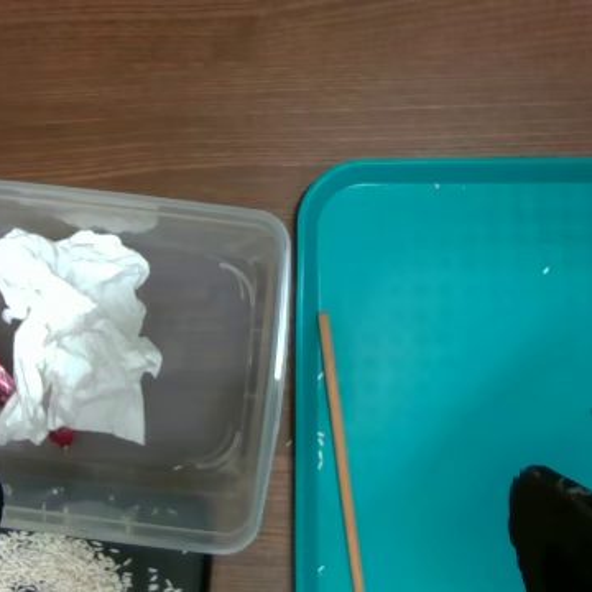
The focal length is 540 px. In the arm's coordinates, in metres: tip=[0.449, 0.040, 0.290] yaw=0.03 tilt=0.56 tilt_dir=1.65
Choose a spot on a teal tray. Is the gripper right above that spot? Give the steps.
Teal tray: at (522, 282)
Going straight down, the gripper lands at: (265, 397)
Gap right in the picture ≈ 0.182 m
Gap up in the picture ≈ 0.077 m
Picture right, in the arm's axes = (cos(yaw), sin(yaw)) = (cos(0.03), sin(0.03)) = (1.000, 0.030)
Picture up, in the arm's axes = (-sin(yaw), cos(yaw)) = (-0.030, 1.000)
Move = gap right * picture right + gap up * picture up = 0.182 * (1.000, 0.030) + 0.077 * (-0.030, 1.000) = (0.180, 0.082) m
New position = tip + move = (0.449, 0.040) + (0.180, 0.082) = (0.629, 0.122) m
Length of the move = sqrt(0.180^2 + 0.082^2) = 0.198 m
Lined up (within 0.02 m)? 0.198 >= 0.02, so no
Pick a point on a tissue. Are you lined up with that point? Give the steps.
Tissue: at (68, 280)
Going straight down, the gripper lands at: (265, 397)
Gap right in the picture ≈ -0.131 m
Gap up in the picture ≈ 0.069 m
Picture right, in the arm's axes = (cos(yaw), sin(yaw)) = (cos(0.03), sin(0.03)) = (1.000, 0.030)
Picture up, in the arm's axes = (-sin(yaw), cos(yaw)) = (-0.030, 1.000)
Move = gap right * picture right + gap up * picture up = -0.131 * (1.000, 0.030) + 0.069 * (-0.030, 1.000) = (-0.133, 0.065) m
New position = tip + move = (0.449, 0.040) + (-0.133, 0.065) = (0.316, 0.105) m
Length of the move = sqrt((-0.133)^2 + 0.065^2) = 0.148 m
Lined up (within 0.02 m)? 0.148 >= 0.02, so no
